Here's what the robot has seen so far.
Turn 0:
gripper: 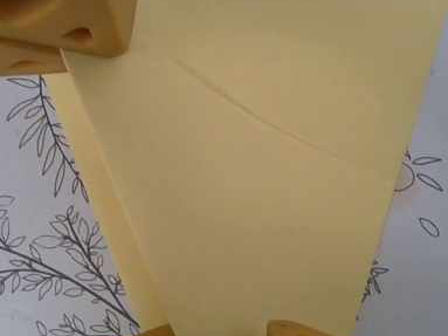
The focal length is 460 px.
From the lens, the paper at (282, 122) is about 4.4in away.
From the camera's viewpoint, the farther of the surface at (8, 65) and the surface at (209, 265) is the surface at (209, 265).
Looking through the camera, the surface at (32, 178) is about 4.6in away.
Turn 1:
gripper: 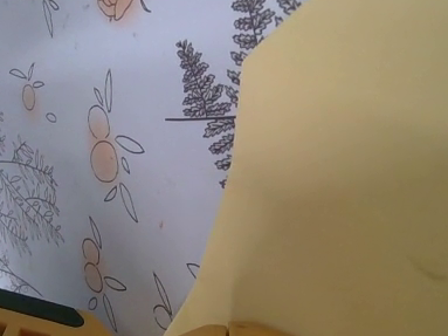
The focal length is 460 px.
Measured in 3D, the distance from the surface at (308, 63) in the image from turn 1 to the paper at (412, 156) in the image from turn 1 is 0.8in.
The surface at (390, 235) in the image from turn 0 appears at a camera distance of 4.4in.
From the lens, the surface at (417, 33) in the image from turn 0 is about 4.8in away.
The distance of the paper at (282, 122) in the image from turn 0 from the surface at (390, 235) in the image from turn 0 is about 1.5in.
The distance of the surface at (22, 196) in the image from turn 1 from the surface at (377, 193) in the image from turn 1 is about 5.2in.
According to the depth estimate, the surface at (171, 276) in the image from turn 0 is 3.8in from the camera.
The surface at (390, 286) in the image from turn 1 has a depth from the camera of 2.5in.
